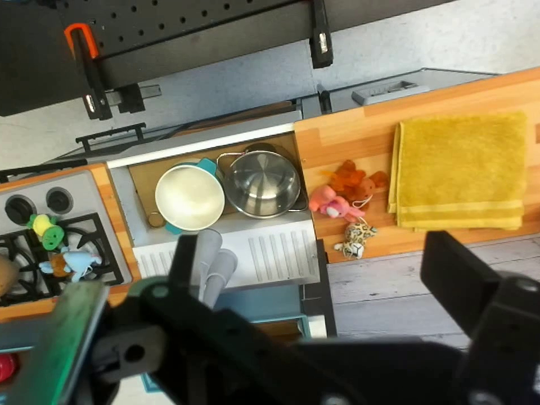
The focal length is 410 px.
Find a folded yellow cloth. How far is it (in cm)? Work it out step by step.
Location: (460, 165)
Edges: (390, 173), (526, 170)
Size in the image = √((526 - 390)² + (173 - 170)²) = 136 px
True size ≈ 19.0 cm
Distance = focal length × true size / size in the image = 410 × 19.0 / 136 = 57.3 cm
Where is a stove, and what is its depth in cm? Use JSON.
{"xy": [40, 202], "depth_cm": 72.4}
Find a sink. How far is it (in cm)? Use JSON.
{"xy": [128, 197], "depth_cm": 75.1}
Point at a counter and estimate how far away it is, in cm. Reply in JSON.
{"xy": [358, 132], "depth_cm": 62.5}
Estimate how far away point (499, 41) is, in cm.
108.1
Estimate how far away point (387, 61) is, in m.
1.126
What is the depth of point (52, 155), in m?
1.358
